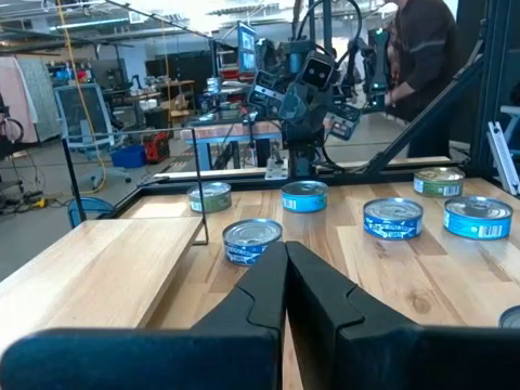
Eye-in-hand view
Who is nearer to the camera, the silver-lidded can at (249, 234) or the blue-label tin at (304, 194)? Return JSON.
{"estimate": "silver-lidded can"}

Hey, how wide's the blue-label tin at (304, 194)? [millimetres] A rough figure will do. Return JSON.
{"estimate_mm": 81}

